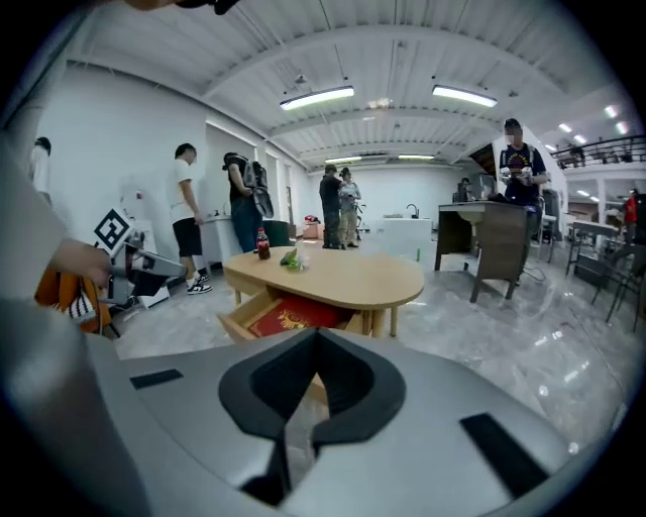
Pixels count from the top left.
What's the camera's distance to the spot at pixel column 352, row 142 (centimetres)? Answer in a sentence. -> In this image, the depth of the spot at pixel column 352, row 142 is roughly 405 cm.
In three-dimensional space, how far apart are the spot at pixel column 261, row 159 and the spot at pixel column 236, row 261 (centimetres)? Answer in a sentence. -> The distance of the spot at pixel column 261, row 159 from the spot at pixel column 236, row 261 is about 362 cm.
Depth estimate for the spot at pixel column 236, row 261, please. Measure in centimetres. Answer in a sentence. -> The camera's distance to the spot at pixel column 236, row 261 comes out to 80 cm.
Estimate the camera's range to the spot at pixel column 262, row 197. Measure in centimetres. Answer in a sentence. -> The spot at pixel column 262, row 197 is at a depth of 184 cm.
